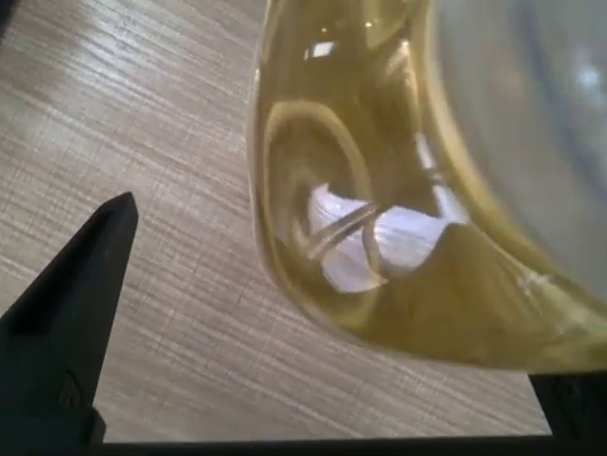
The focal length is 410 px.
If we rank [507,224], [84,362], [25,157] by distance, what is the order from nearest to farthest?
[84,362] → [25,157] → [507,224]

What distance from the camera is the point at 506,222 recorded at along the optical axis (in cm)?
21.2

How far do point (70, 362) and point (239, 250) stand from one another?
4.35 inches

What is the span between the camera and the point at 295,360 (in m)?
0.188

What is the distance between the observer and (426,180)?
196mm

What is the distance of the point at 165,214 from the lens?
0.588 feet

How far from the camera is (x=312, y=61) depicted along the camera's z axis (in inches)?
7.35

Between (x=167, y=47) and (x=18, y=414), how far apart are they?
6.48 inches

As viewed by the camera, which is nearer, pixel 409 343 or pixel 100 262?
pixel 100 262

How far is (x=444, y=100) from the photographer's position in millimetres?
204

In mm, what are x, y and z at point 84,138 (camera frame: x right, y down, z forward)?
(-97, -40, 174)

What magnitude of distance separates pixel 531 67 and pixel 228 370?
207mm

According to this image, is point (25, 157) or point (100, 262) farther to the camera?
point (25, 157)

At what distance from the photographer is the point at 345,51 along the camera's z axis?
0.188 metres

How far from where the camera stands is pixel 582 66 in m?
0.219

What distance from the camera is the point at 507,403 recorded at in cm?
20.5

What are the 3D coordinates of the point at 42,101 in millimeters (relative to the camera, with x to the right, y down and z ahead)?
(-115, -56, 171)

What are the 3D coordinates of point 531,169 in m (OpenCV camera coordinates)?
(0.112, -0.029, 0.216)

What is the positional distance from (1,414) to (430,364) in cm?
17.7

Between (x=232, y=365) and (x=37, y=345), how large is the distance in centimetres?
12.2

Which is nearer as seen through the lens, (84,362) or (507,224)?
(84,362)

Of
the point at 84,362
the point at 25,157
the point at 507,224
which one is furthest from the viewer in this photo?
the point at 507,224

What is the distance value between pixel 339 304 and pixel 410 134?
8.4 centimetres
